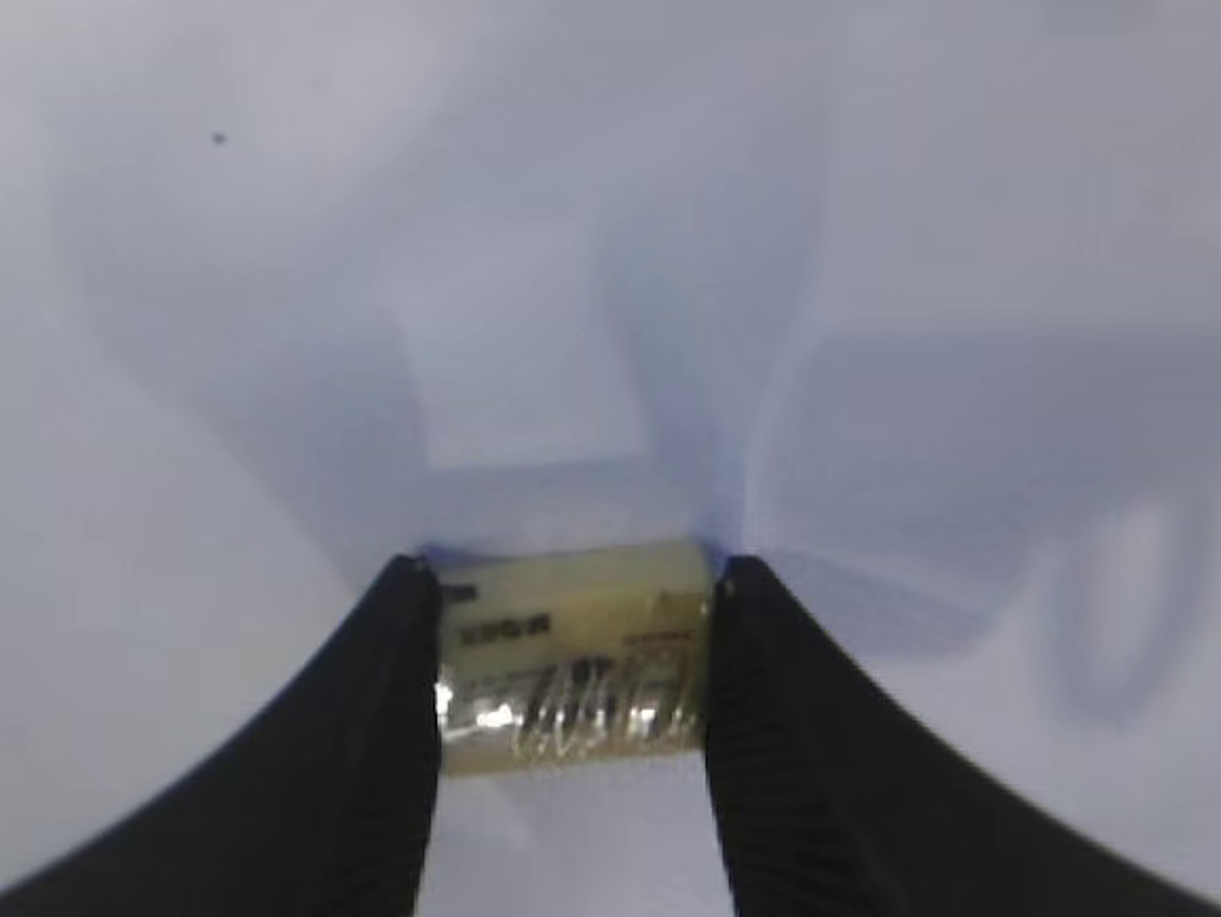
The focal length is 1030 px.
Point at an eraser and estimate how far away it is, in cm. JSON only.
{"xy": [571, 683], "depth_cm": 11.4}
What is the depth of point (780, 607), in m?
0.101
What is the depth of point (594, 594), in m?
0.112
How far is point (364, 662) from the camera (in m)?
0.092
